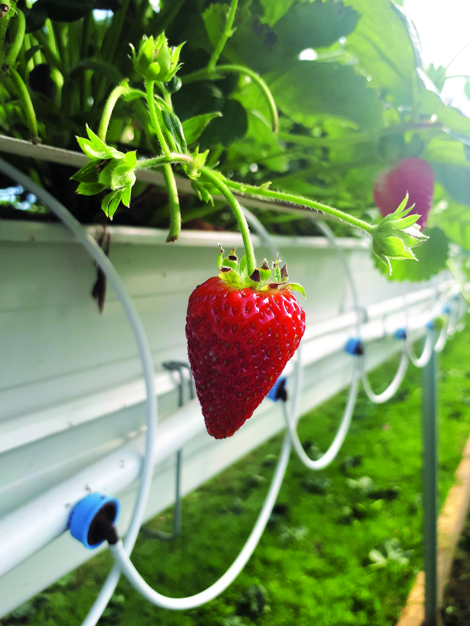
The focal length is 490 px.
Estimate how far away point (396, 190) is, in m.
0.281
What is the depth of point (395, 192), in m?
0.281
